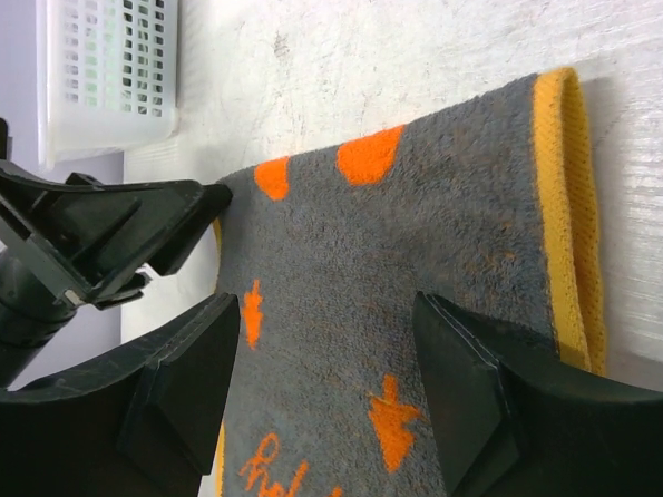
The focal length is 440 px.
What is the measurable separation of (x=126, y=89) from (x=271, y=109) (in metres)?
0.178

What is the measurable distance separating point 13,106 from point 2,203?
0.471m

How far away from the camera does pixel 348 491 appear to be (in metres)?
0.187

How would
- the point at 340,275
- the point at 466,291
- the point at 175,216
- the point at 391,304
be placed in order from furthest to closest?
the point at 175,216 → the point at 340,275 → the point at 391,304 → the point at 466,291

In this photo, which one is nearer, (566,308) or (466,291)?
(566,308)

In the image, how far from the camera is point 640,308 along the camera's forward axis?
4.07 inches

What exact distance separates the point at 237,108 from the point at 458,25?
0.187 m

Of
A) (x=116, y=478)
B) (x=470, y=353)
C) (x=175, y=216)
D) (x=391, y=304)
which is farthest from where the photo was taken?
(x=175, y=216)

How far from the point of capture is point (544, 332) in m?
0.111

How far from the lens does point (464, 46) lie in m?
0.144

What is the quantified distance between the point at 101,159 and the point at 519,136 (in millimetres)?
671

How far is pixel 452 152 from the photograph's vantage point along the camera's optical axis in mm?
132

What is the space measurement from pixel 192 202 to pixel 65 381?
185 mm

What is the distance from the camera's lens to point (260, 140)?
0.271 meters

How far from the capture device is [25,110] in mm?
600

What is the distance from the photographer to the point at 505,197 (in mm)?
118

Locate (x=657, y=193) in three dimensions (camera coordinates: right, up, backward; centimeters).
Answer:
(7.5, 1.3, -10.0)

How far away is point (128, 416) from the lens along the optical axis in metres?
0.070

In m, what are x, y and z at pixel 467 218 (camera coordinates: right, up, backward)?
(0.040, 0.009, -0.129)

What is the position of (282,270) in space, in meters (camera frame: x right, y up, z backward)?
(-0.026, -0.011, -0.231)

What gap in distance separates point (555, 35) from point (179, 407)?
135mm

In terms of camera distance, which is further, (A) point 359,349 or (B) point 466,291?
(A) point 359,349

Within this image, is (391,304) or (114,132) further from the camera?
(114,132)
